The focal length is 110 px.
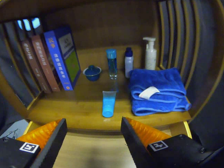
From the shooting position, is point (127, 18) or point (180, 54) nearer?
point (180, 54)

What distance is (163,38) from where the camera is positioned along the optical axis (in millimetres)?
418

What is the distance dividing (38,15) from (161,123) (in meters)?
0.653

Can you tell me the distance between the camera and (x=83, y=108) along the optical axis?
34.4 cm

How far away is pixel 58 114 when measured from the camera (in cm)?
31.7

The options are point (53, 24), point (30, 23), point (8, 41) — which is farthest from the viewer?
point (53, 24)

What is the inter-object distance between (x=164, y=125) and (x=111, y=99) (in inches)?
7.16

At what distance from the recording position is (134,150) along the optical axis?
0.086 meters

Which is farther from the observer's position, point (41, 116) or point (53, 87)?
point (53, 87)

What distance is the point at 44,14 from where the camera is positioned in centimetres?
35.5

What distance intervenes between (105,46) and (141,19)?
0.711 ft

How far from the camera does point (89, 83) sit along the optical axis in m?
0.465

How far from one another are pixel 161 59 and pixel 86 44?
361 millimetres

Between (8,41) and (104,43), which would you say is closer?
(8,41)

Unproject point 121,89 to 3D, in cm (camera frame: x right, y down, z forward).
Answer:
(3.6, 2.1, 41.7)

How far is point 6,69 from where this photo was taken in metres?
0.793

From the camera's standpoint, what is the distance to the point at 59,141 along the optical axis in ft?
0.309

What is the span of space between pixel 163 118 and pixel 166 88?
0.096 metres

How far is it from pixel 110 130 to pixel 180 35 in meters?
0.391

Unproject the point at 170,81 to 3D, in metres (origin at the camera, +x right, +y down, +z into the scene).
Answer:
(0.182, -0.004, 0.313)

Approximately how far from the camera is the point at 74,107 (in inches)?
13.76

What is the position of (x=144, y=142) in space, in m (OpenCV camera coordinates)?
(0.032, 0.061, 0.087)

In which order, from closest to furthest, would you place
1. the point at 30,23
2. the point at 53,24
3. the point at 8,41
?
the point at 8,41, the point at 30,23, the point at 53,24
